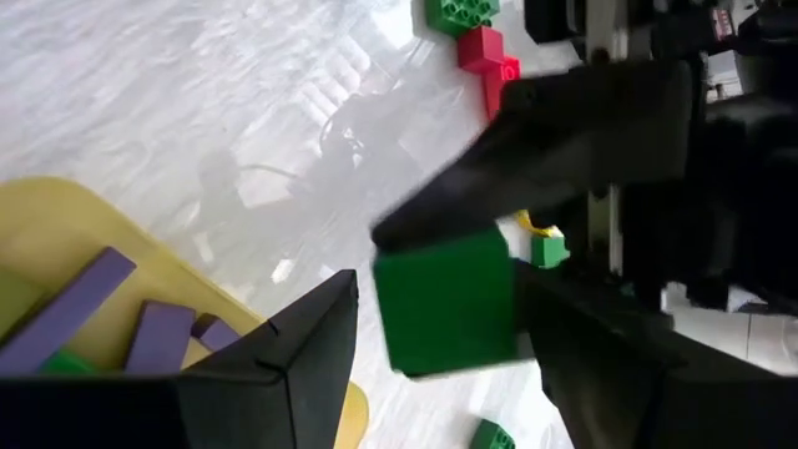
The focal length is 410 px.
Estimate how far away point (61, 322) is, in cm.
17.0
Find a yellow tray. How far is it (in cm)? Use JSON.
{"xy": [59, 222], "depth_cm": 19.1}
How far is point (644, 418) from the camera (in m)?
0.061
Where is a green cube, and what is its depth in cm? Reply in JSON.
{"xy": [444, 282], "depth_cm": 10.0}
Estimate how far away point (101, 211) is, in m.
0.202
